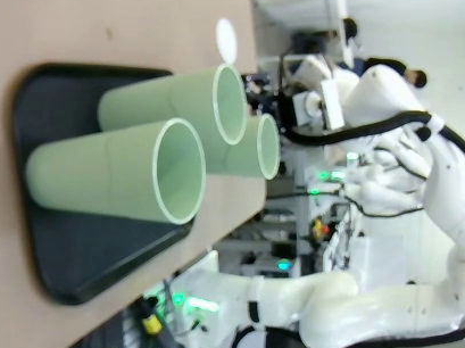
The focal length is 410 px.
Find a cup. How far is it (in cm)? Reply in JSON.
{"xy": [140, 173], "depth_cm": 30.7}
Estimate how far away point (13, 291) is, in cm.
37.7
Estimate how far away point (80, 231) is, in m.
0.458
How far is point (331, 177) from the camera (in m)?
2.430
